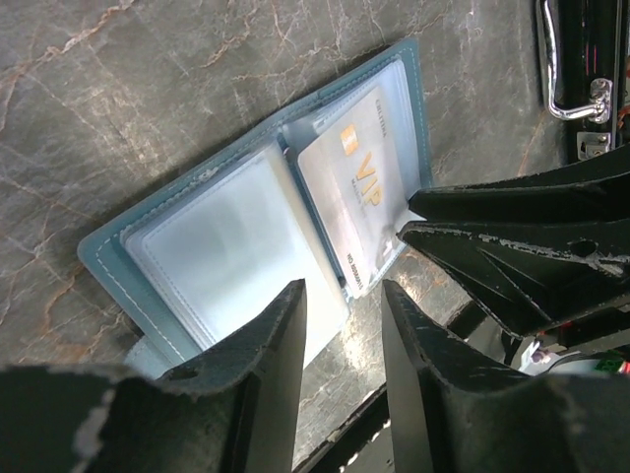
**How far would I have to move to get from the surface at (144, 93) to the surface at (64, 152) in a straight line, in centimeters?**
2.8

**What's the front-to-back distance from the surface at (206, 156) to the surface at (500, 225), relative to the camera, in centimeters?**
3.1

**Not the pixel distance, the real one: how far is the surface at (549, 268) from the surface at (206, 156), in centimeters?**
15.0

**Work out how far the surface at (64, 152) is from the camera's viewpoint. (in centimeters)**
12.5

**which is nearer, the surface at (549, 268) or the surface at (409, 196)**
surface at (549, 268)

